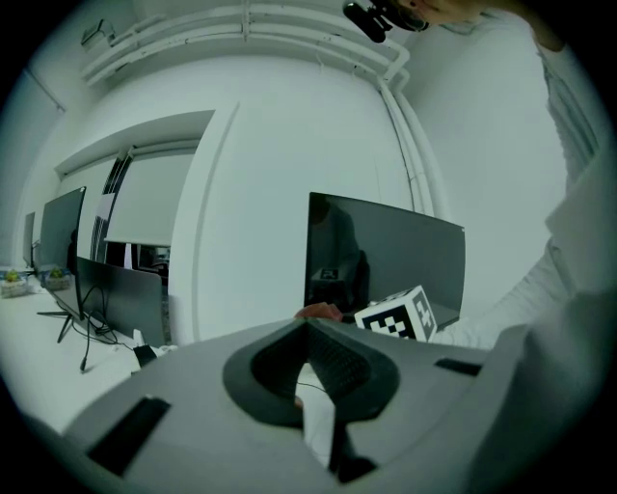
Estimate the distance that separates the monitor @ column 386, row 252 and the surface at column 329, row 351. 31.0 cm.
In the actual world, the surface at column 428, row 336 is how far from the surface at column 402, row 311? 4.6 cm.
Estimate the extra distance from the camera to the monitor @ column 386, row 252 compared with the surface at column 428, row 336. 20.1 cm.
Would the surface at column 233, row 169 be farther from the viewpoint than the surface at column 226, row 331? Return a boolean. True
What distance is the surface at column 345, row 252 from the camera at? 29.7 cm.
How much more depth does the surface at column 351, row 168 have than the surface at column 402, row 311? 50.2 cm.
What distance separates the surface at column 329, row 351 from the camera? 6.2 cm.
Distance between the surface at column 233, row 169 and the surface at column 226, row 331 please 60.8 cm.
